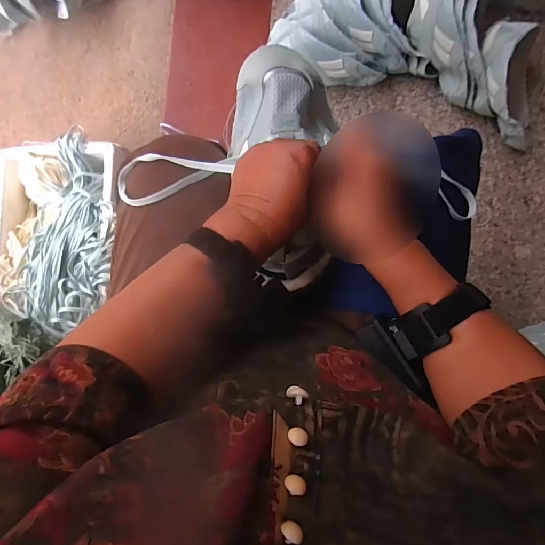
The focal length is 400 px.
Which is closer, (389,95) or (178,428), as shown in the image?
(178,428)

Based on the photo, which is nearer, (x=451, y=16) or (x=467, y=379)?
(x=467, y=379)

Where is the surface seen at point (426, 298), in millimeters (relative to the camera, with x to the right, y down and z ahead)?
(117, 21, 317)

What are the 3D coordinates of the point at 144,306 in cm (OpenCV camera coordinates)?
(-9.4, 2.6, 28.3)

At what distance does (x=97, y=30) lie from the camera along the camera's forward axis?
955 millimetres

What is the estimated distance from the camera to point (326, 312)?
409 millimetres

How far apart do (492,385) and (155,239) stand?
1.048 feet

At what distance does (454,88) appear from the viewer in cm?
84.1

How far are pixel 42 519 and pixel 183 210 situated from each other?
0.317m

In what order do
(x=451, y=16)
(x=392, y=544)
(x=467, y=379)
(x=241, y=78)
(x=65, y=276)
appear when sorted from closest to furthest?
(x=392, y=544)
(x=467, y=379)
(x=241, y=78)
(x=65, y=276)
(x=451, y=16)

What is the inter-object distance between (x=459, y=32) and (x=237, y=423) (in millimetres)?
828

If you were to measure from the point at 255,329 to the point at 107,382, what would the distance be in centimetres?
14.2

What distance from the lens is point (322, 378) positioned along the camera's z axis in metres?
0.323

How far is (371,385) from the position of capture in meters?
0.321

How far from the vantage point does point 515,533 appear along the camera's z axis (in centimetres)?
17.4

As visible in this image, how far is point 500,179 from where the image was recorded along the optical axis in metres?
0.878

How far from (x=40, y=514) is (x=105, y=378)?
101mm

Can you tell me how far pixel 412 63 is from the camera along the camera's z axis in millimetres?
853

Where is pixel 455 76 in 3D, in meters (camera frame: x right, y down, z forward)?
(0.344, -0.371, 0.822)

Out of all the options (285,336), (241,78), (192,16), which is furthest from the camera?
(192,16)

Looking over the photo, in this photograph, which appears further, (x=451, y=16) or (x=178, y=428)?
(x=451, y=16)

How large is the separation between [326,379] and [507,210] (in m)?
0.730

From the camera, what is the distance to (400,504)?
200 millimetres
